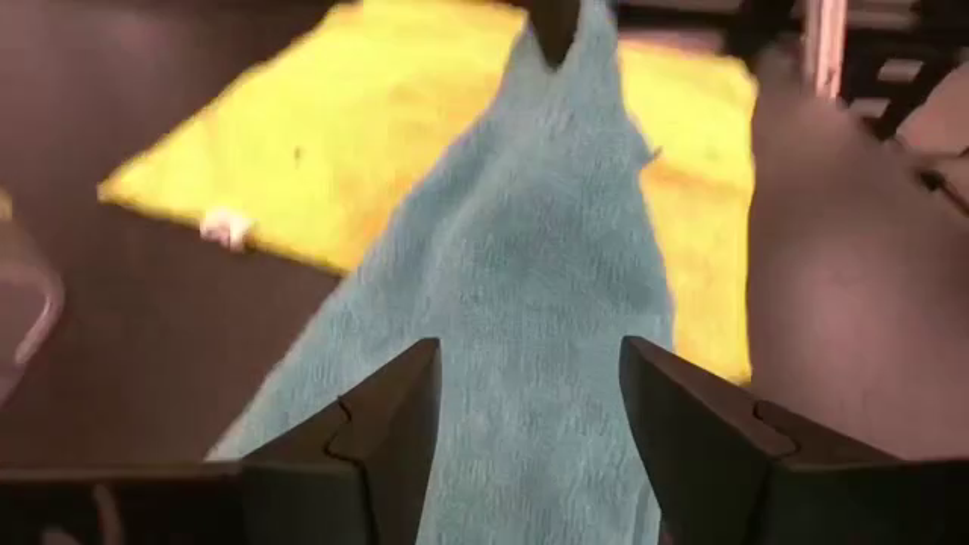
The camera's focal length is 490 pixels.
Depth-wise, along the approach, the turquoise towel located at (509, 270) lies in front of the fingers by 9.4 cm.
